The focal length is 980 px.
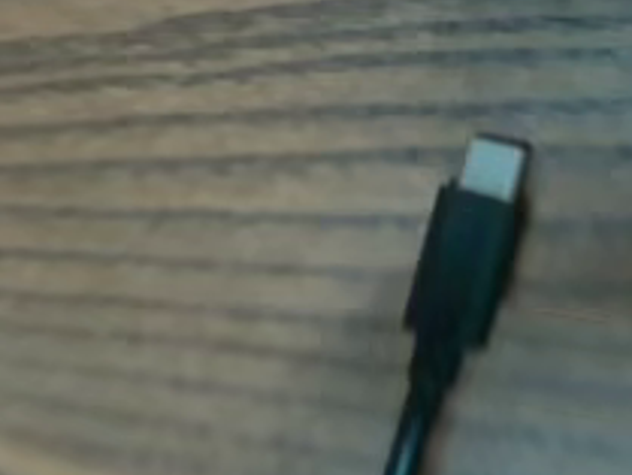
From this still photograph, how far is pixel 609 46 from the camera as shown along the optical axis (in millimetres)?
124

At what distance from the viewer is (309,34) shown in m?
0.142

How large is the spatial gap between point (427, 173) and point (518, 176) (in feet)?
0.044

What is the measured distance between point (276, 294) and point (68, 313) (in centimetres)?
4.2

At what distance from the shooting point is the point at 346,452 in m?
0.152

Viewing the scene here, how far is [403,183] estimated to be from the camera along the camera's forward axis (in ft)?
0.457

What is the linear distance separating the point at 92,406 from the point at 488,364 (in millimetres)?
73

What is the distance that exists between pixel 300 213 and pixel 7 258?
0.060 meters

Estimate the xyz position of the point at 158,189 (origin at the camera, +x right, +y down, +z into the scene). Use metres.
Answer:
(-0.025, -0.008, 0.158)

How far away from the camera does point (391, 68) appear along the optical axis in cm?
13.7

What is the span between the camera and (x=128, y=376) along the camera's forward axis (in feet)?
0.551

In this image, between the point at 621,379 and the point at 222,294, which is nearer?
the point at 621,379

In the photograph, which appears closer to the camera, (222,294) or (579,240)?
(579,240)

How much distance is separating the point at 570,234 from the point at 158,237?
6.6cm

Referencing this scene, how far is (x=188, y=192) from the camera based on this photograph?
0.155 metres

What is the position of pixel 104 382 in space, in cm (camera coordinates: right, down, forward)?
(-3.7, 2.5, 17.1)

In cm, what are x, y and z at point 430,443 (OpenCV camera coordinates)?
(1.7, 3.1, 14.5)

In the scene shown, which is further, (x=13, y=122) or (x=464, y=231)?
(x=13, y=122)

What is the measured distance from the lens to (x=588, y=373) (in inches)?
5.25

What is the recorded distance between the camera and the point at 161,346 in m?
0.164

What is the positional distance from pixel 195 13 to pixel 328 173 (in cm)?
3.2
